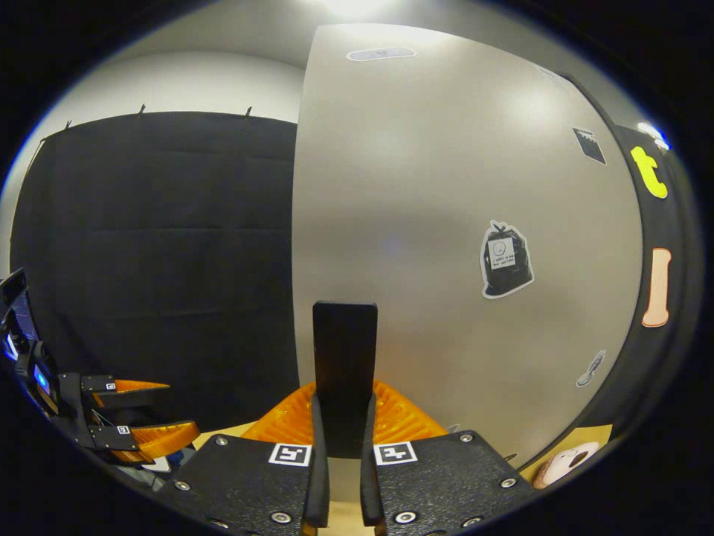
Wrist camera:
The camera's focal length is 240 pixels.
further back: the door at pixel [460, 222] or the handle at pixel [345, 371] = door
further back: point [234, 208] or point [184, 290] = point [234, 208]
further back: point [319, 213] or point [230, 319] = point [230, 319]
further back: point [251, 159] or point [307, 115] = point [251, 159]
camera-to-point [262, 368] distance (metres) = 0.604
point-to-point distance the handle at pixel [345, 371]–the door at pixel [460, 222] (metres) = 0.113
